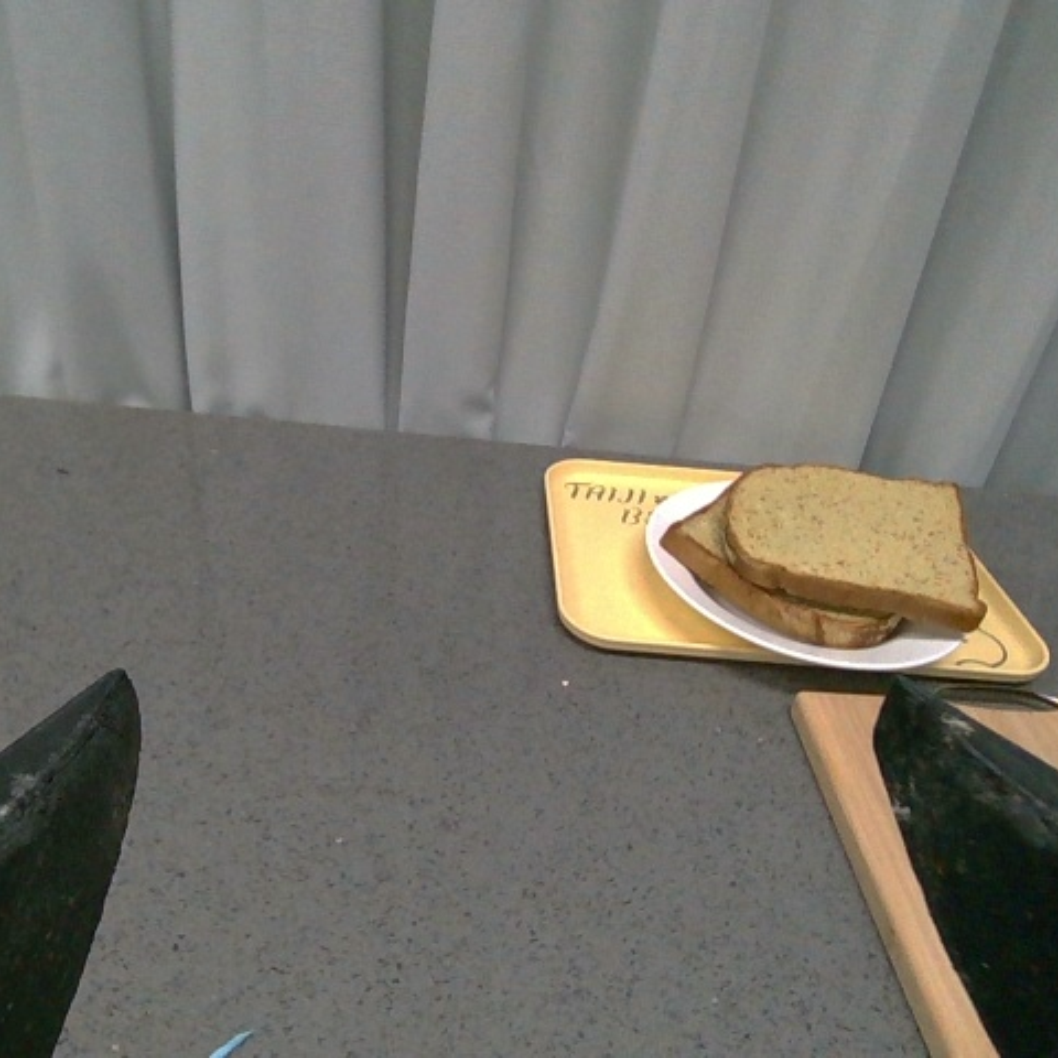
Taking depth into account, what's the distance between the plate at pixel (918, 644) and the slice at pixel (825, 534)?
about 3.2 inches
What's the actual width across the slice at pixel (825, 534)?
about 5.8 inches
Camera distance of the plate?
about 20.3 inches
